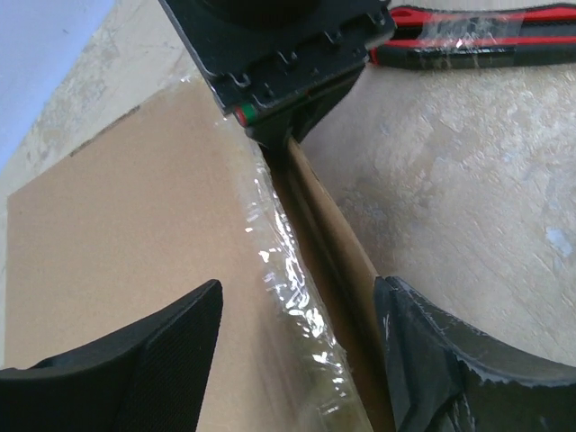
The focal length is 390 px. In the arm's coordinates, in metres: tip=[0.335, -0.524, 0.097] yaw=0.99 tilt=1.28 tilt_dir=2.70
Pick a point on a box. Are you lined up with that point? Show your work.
Box: at (153, 215)
Spot straight below the gripper: (311, 286)
Offset right in the picture ~ -0.098 m
Offset up in the picture ~ 0.048 m
Picture right, in the arm's axes = (cos(yaw), sin(yaw)) = (cos(0.99), sin(0.99)) = (0.549, 0.836)
Picture up, in the arm's axes = (-sin(yaw), cos(yaw)) = (-0.836, 0.549)
Move = offset right * picture right + offset up * picture up = -0.098 * (0.549, 0.836) + 0.048 * (-0.836, 0.549) = (-0.094, -0.056) m
Target = tip + move = (0.335, -0.524) + (-0.094, -0.056) = (0.241, -0.580) m
Length of the move = sqrt((-0.094)**2 + (-0.056)**2) = 0.109 m
Lined up (within 0.02 m)? 0.109 >= 0.02, so no
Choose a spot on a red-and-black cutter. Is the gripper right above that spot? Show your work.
Red-and-black cutter: at (559, 33)
Spot straight below the gripper: (311, 286)
Offset right in the picture ~ 0.121 m
Offset up in the picture ~ 0.137 m
Picture right, in the arm's axes = (cos(yaw), sin(yaw)) = (cos(0.99), sin(0.99)) = (0.549, 0.836)
Picture up, in the arm's axes = (-sin(yaw), cos(yaw)) = (-0.836, 0.549)
Move = offset right * picture right + offset up * picture up = 0.121 * (0.549, 0.836) + 0.137 * (-0.836, 0.549) = (-0.048, 0.176) m
Target = tip + move = (0.335, -0.524) + (-0.048, 0.176) = (0.287, -0.348) m
Length of the move = sqrt((-0.048)**2 + 0.176**2) = 0.182 m
Lined up (within 0.02 m)? 0.182 >= 0.02, so no
